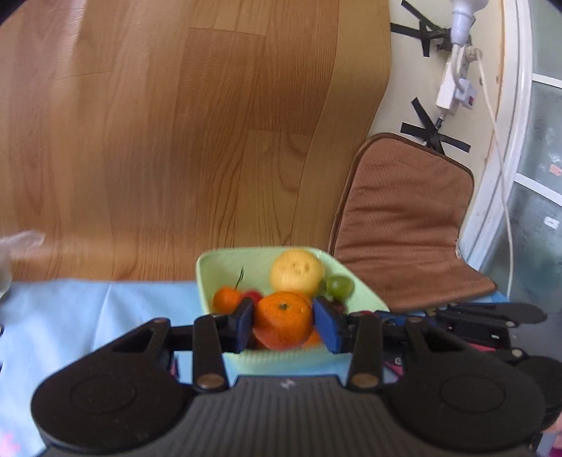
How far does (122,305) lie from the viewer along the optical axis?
0.809ft

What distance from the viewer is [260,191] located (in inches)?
14.01

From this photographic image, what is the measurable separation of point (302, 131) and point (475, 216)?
52.4 centimetres

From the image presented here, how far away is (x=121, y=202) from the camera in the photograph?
28.8 cm

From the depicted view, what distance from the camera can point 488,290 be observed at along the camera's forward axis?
1.294ft

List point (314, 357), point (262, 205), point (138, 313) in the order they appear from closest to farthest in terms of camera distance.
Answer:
point (314, 357) → point (138, 313) → point (262, 205)

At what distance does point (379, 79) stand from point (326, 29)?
0.102 m

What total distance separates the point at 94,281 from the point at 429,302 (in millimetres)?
465

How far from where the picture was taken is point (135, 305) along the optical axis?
25.4cm

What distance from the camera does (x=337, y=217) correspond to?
0.408 metres

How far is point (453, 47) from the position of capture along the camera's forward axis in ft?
0.943

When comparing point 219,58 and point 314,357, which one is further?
point 219,58

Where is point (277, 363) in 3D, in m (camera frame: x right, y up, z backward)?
(-0.008, -0.091, -0.181)

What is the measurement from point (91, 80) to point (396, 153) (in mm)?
443

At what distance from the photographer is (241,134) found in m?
0.296

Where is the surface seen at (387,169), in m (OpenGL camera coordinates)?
(0.159, 0.114, -0.385)

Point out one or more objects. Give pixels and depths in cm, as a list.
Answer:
- yellow fruit (297,272): 29.3 cm
- wooden panel (175,140): 27.2 cm
- orange (282,323): 13.2 cm
- green grape (339,285): 28.9 cm
- brown cushioned chair (403,225): 45.1 cm
- pale green bowl (224,266): 30.8 cm

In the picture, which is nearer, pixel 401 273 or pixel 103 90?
pixel 103 90
